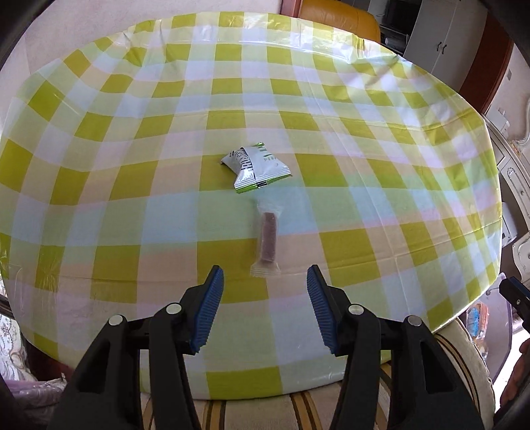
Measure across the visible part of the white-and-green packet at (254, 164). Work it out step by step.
Physical size ≈ 4.3 cm
Edge pixels: (247, 146), (263, 186)
Apparent size = √((263 - 247)² + (186 - 146)²) = 43 px
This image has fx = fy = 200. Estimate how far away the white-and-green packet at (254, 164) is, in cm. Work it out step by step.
Distance from the camera = focal length · physical size / apparent size = 200 · 4.3 / 43 = 20.0 cm
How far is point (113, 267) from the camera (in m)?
0.148
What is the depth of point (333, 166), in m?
0.243
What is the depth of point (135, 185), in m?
0.195
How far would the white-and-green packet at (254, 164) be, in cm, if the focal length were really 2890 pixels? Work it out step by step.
Distance from the camera = focal length · physical size / apparent size = 2890 · 4.3 / 43 = 289.0 cm
